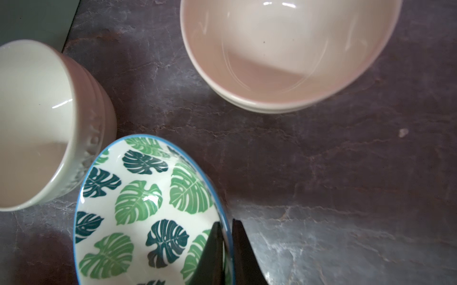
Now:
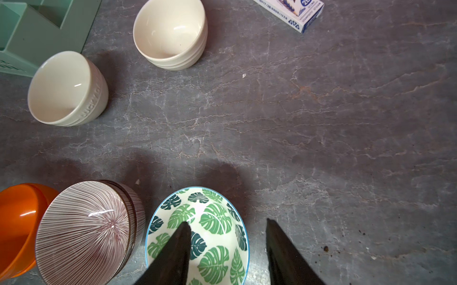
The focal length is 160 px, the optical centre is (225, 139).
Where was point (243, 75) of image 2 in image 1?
[402, 132]
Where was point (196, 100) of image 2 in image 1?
[288, 168]
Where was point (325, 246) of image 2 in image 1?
out of view
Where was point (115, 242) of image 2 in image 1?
out of view
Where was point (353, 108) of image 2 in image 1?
out of view
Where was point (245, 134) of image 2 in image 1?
[397, 265]
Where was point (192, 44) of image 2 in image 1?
[355, 72]
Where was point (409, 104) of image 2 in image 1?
out of view
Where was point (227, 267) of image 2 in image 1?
out of view
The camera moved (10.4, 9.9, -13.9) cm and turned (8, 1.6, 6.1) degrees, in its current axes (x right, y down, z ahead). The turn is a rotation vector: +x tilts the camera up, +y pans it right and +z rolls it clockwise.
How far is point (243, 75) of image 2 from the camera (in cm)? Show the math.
Match in image 1: (402, 132)
Lens distortion: small
With the camera's turn undone = (402, 132) rotated by (-8, -1.6, -6.1) degrees = (391, 136)
Shift in x = 391 - 243 = 148 px
Pixels from centre = 391 - 225 = 166 px
Depth = (focal length * move right - pixels from centre * move ahead) / shift = (160 * 10.4 - 166 * (-13.9)) / 148 = (1664 - (-2307.4)) / 148 = 3971.4 / 148 = 26.8 cm
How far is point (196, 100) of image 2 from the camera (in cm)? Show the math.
Match in image 1: (288, 168)
Lens distortion: small
With the camera's turn undone = (288, 168) rotated by (-8, -1.6, -6.1) degrees = (289, 184)
Shift in x = 289 - 196 = 93 px
Pixels from centre = 289 - 225 = 64 px
Depth = (focal length * move right - pixels from centre * move ahead) / shift = (160 * 10.4 - 64 * (-13.9)) / 93 = (1664 - (-889.6)) / 93 = 2553.6 / 93 = 27.5 cm
